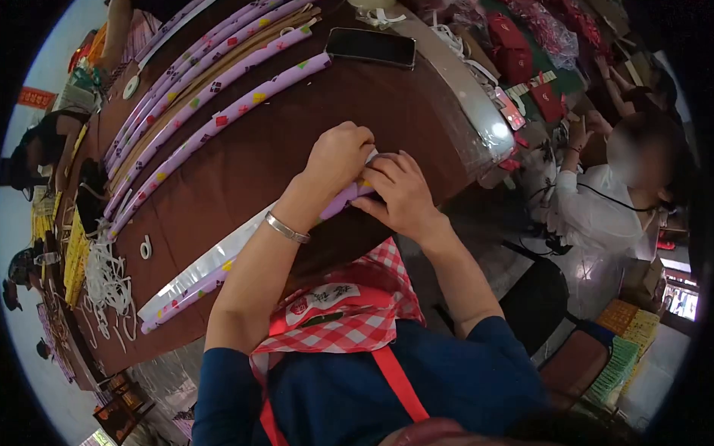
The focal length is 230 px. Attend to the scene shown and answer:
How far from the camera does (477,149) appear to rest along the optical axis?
0.346 metres

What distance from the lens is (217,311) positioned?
0.722ft

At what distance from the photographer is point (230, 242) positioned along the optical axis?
0.363 m

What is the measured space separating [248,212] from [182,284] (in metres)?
0.217

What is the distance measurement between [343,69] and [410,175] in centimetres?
24.1

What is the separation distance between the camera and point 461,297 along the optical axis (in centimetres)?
32.6

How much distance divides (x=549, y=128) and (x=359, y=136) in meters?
0.858

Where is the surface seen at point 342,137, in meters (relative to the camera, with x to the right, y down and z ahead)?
(-0.018, -0.111, 0.286)

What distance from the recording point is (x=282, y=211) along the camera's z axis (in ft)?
0.886

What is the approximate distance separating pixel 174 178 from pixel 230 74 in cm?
24.1

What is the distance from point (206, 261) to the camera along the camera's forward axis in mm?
360

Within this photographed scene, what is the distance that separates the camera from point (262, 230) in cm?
26.2

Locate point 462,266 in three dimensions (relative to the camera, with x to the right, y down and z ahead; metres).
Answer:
(0.160, 0.065, 0.320)

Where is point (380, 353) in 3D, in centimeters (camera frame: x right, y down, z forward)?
(2.4, 13.0, 20.4)

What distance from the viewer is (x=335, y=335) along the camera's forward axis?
23.1cm

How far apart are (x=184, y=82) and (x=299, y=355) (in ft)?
1.848

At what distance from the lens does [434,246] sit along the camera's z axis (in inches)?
12.55

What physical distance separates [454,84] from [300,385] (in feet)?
1.647
